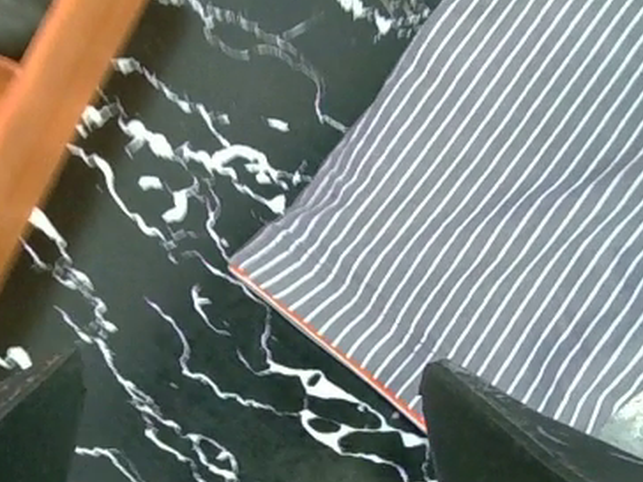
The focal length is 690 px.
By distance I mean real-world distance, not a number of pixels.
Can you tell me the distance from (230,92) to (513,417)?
0.262 m

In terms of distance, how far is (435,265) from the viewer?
28.4 cm

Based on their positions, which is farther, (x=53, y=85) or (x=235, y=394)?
(x=53, y=85)

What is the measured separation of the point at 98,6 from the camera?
0.333 meters

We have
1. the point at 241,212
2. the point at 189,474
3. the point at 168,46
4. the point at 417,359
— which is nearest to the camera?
the point at 417,359

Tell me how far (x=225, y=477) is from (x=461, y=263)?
136mm

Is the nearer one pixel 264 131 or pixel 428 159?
pixel 428 159

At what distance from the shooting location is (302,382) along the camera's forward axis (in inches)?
11.68

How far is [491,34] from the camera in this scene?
0.977 ft

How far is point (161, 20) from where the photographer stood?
0.358 metres

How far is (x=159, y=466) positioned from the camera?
0.300 m

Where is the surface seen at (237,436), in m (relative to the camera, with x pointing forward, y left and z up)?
(0.296, 0.037, -0.086)

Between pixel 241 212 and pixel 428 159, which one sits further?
pixel 241 212

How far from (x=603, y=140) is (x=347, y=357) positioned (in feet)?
0.445

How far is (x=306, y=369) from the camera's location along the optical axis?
298mm

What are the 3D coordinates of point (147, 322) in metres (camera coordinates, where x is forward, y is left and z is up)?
(0.318, 0.082, -0.038)

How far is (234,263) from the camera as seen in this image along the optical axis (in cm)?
29.3

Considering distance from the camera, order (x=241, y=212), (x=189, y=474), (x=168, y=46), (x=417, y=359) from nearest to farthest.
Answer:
(x=417, y=359) < (x=189, y=474) < (x=241, y=212) < (x=168, y=46)

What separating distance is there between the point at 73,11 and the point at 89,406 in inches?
7.33

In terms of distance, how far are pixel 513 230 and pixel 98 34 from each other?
0.718 feet

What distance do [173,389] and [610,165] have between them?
8.21 inches

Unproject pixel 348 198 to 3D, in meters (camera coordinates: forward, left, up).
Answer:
(0.298, -0.011, 0.018)

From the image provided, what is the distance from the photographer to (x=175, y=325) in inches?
12.40
